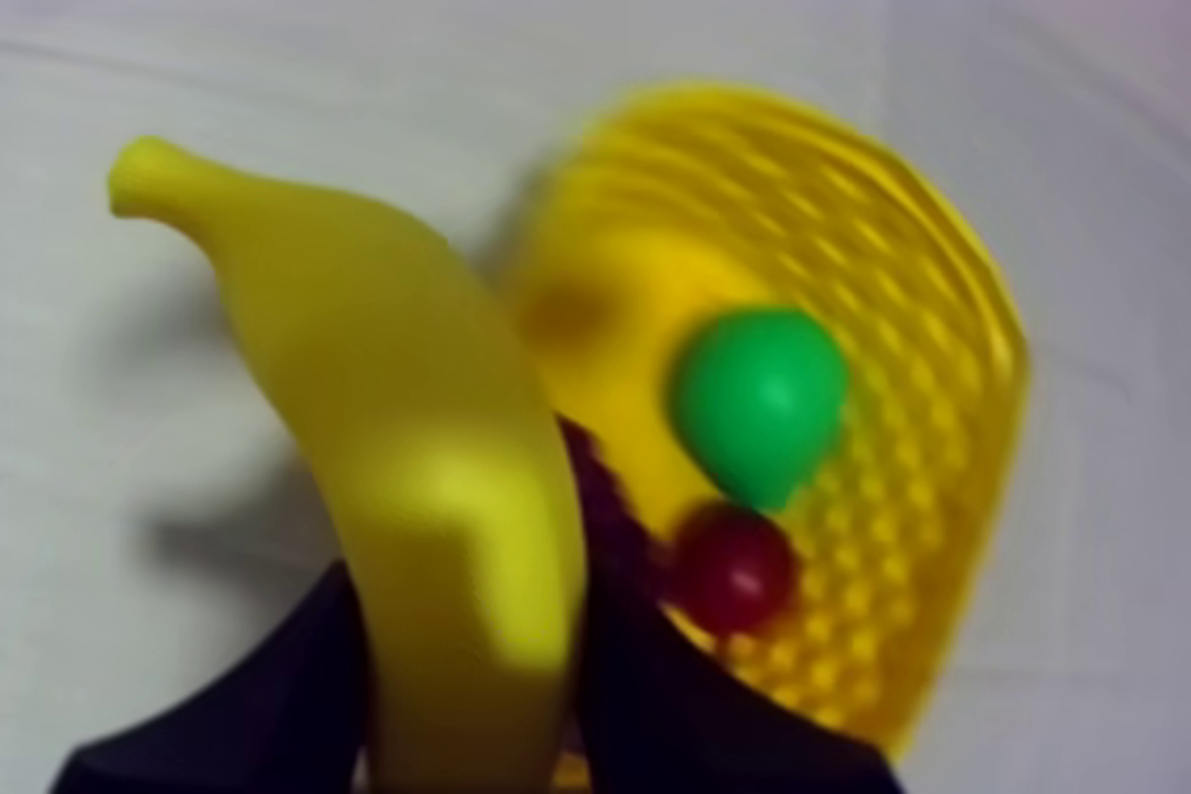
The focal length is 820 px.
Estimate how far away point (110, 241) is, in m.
0.269
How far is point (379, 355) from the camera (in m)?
0.108
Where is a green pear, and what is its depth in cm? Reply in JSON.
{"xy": [757, 404], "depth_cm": 26.2}
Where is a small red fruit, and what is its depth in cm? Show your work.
Pixel: (727, 569)
Opposite edges: (691, 620), (772, 523)
Apparent size = sqrt((772 - 691)^2 + (620 - 523)^2) = 126 px
Real size: about 4.4 cm
Depth = focal length * real size / apparent size = 820 * 4.4 / 126 = 28.6 cm
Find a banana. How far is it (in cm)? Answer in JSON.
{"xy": [385, 360], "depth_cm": 10.8}
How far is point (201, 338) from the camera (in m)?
0.274
